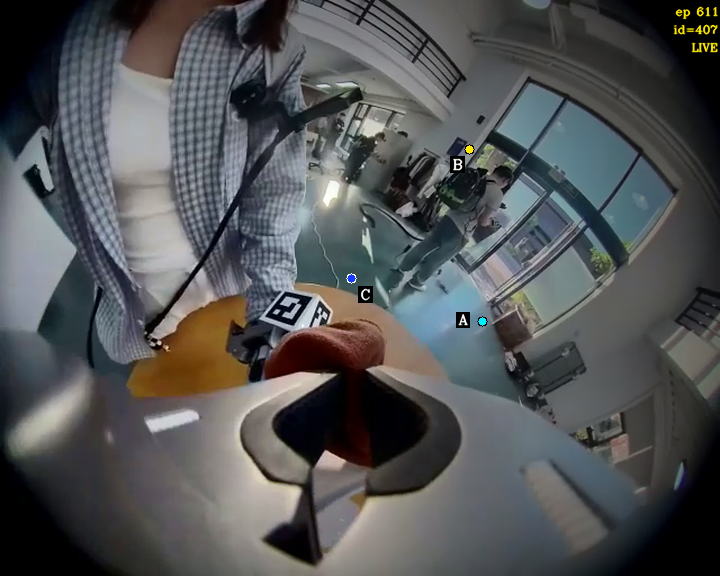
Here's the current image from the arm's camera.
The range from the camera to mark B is 2.40 m.
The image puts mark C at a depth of 1.74 m.
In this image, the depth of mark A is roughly 2.39 m.
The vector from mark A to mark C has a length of 2.30 m.
